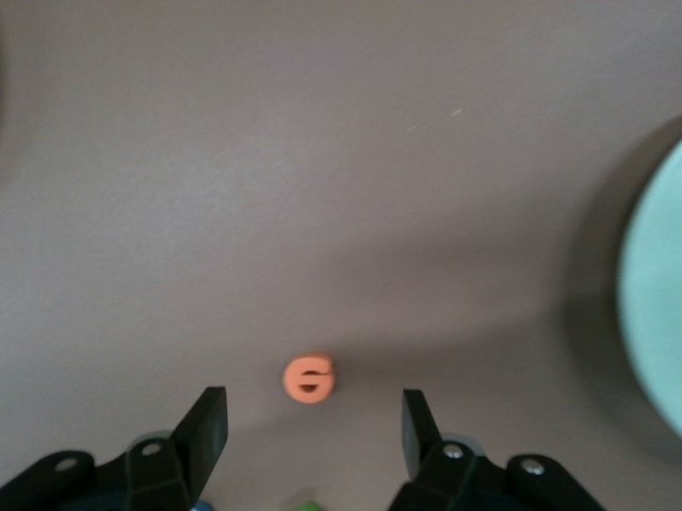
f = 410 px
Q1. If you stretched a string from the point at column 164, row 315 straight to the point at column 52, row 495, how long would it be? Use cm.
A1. 14.0 cm.

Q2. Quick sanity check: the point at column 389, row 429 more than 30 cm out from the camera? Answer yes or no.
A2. No.

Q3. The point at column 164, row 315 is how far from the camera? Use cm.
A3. 22.8 cm.

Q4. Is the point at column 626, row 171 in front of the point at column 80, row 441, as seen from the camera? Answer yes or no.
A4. Yes.

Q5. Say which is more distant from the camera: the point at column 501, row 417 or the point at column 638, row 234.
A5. The point at column 501, row 417.

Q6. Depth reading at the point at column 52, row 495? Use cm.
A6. 9.4 cm.

